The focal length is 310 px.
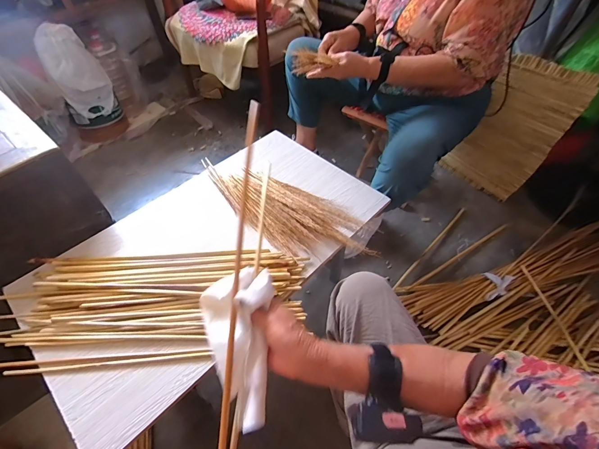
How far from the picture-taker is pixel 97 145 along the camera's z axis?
53.27 inches

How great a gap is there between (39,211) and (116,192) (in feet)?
1.68

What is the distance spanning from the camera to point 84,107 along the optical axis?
4.019 ft

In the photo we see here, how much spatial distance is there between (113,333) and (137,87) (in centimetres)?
126.6

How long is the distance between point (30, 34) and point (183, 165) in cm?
66.5

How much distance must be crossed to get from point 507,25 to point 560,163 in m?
0.67

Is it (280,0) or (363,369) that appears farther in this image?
(280,0)

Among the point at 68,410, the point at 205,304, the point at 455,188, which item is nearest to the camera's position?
the point at 205,304

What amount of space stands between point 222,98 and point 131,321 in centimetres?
124.1

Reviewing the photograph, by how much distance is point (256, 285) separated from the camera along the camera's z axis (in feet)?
1.33

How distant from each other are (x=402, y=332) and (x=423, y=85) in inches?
24.91

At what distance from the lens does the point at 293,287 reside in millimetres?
652

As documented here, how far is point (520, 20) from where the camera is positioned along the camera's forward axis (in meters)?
0.71

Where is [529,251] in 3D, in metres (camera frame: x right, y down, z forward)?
(0.707, 0.084, 0.957)

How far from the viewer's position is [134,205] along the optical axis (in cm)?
116.6

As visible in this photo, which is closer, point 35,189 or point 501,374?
point 501,374

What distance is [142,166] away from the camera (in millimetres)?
1254

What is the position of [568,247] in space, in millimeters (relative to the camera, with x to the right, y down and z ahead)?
(821, 69, 951)

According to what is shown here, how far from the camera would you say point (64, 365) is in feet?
1.82

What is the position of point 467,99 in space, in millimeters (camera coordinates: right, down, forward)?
(452, -336, 837)

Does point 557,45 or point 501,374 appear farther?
point 557,45

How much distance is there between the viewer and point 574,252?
93.7 cm

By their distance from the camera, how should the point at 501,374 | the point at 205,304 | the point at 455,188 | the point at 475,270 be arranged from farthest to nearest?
the point at 455,188, the point at 475,270, the point at 205,304, the point at 501,374
